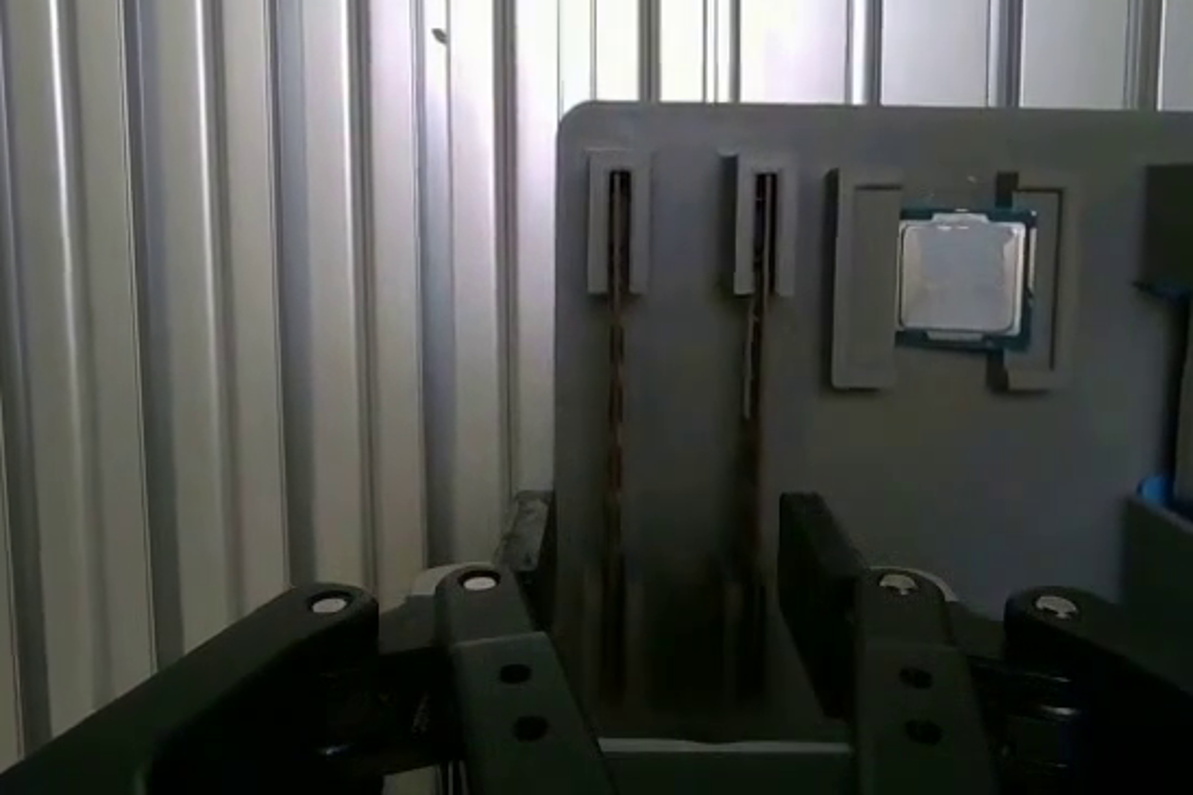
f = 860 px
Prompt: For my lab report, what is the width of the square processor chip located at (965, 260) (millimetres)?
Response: 33

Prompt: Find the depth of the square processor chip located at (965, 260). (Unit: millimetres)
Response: 225

